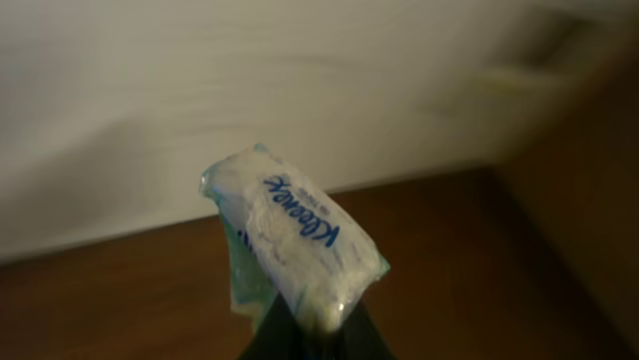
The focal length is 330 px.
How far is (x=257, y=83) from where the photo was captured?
21.9 centimetres

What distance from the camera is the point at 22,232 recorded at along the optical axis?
0.26 m

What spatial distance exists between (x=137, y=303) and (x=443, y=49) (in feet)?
1.06

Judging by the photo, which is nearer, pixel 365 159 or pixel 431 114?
pixel 431 114

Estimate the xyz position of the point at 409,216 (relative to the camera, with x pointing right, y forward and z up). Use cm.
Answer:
(12.1, 42.0, -4.9)

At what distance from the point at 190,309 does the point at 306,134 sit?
0.18 m

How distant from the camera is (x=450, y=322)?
351mm

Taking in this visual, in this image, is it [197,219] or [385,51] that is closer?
[385,51]

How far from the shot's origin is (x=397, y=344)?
0.32m

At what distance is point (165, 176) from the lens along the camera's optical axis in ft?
0.89

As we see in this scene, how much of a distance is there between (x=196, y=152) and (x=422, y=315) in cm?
28.2

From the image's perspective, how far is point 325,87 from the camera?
0.798 feet

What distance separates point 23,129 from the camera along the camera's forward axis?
0.19 m

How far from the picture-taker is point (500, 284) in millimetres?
405

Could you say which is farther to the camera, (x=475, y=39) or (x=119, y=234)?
(x=119, y=234)

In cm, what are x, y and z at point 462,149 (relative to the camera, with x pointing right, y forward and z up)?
(18.8, 41.6, 3.8)

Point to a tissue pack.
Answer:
(295, 235)

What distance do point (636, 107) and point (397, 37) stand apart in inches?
13.10
